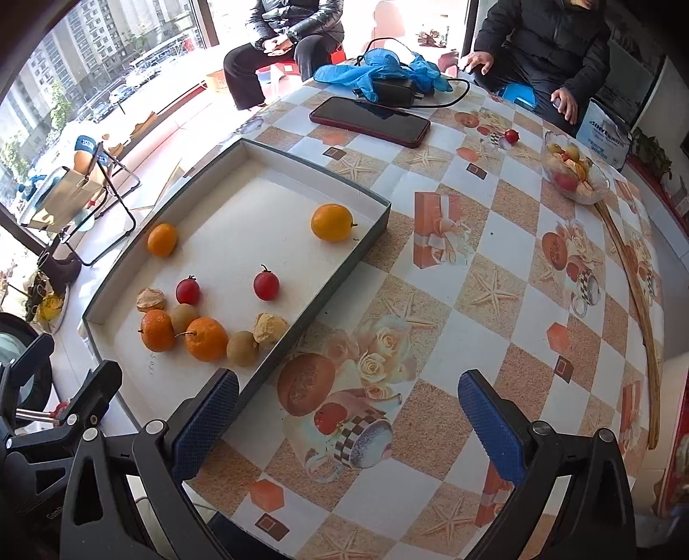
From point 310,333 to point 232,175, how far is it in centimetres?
21.9

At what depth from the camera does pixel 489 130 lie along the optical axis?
31.1cm

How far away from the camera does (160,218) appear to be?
23.1 centimetres

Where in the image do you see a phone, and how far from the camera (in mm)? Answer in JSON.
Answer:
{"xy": [370, 120], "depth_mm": 302}

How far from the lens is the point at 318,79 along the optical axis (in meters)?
0.348

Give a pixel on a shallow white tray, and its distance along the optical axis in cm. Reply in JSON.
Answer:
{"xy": [353, 258], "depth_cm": 21.1}

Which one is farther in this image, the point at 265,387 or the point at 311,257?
the point at 311,257

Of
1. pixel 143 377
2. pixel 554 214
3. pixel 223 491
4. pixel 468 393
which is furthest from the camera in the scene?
pixel 554 214

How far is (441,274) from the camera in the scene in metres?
0.225

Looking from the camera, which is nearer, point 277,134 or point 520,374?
point 520,374

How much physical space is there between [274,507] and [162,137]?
1.996 m

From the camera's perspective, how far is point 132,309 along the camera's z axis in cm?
21.8

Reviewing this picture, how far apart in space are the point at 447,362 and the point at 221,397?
0.554ft

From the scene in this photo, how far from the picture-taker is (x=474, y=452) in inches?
6.69

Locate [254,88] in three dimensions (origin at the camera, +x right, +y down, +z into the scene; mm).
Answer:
(-487, -1082, 1023)

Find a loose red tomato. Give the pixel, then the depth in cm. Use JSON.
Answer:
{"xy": [512, 135], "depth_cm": 28.9}

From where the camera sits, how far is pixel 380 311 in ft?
0.706

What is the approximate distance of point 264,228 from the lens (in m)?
0.247

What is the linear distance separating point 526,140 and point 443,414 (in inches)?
16.95

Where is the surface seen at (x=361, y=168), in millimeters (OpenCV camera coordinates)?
(16, -144, 277)
